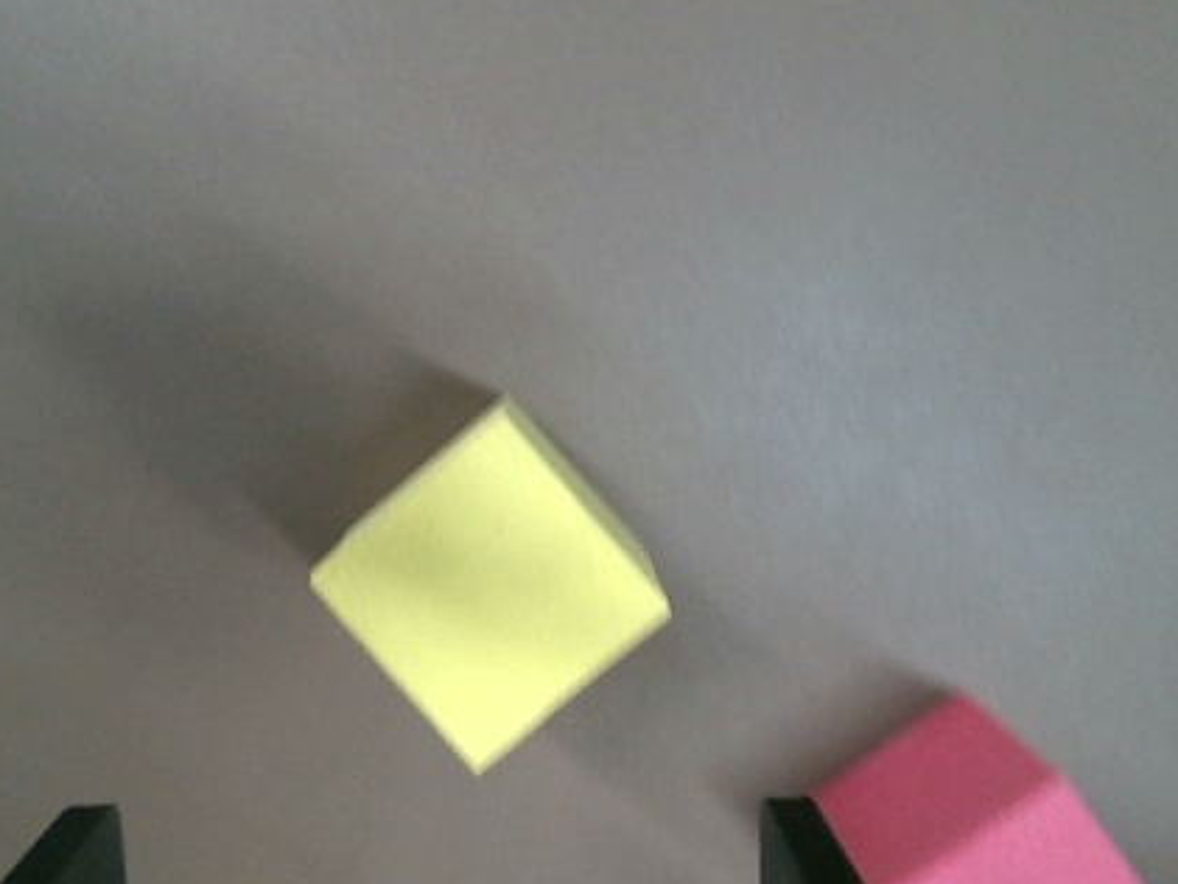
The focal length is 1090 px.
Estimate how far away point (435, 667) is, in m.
0.240
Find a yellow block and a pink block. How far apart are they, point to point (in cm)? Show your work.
Yellow block: at (493, 586), depth ~ 23.8 cm
Pink block: at (966, 835), depth ~ 25.4 cm
Difference in the image plane ~ 12.7 cm
Depth difference = 25.4 - 23.8 = 1.6 cm
Total distance = sqrt(difference in the image plane**2 + depth difference**2) = sqrt(12.7**2 + 1.6**2) = 12.8 cm
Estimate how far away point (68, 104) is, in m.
0.294
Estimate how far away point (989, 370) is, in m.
0.297
